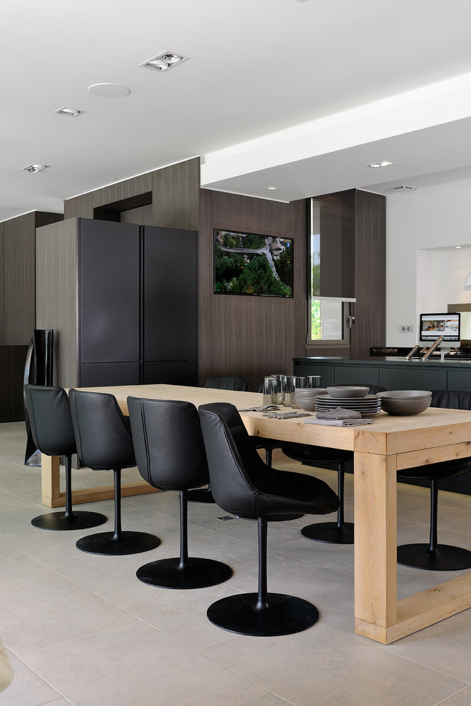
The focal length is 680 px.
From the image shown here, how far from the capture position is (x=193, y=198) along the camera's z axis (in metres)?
6.62

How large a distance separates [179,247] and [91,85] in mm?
2005

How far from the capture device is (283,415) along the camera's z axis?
10.0 ft

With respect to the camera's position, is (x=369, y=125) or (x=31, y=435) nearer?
(x=369, y=125)

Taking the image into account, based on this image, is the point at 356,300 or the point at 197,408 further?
the point at 356,300

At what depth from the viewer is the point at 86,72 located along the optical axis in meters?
4.54

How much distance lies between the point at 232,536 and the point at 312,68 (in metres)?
3.02

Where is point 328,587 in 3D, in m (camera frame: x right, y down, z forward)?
(0.42, 1.06, 3.07)

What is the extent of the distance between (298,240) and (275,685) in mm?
5756

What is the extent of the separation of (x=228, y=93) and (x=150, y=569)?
133 inches

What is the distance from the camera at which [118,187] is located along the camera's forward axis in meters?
7.62

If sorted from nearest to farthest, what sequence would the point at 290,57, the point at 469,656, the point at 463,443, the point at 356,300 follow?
the point at 469,656
the point at 463,443
the point at 290,57
the point at 356,300

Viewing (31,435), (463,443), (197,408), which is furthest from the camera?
(31,435)

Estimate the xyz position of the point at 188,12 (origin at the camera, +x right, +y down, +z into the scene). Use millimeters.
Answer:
(-259, -1859, 3711)

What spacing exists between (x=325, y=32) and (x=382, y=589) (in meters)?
3.08

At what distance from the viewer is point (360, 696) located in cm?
215

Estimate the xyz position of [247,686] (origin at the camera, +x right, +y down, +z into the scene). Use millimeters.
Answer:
(41, 1083, 2207)

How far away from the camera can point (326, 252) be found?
25.5 feet

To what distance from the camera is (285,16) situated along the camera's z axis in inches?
148

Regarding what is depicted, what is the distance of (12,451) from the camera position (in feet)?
22.2

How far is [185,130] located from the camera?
19.0 ft

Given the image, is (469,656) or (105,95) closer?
(469,656)

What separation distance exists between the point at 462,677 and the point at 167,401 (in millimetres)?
1567
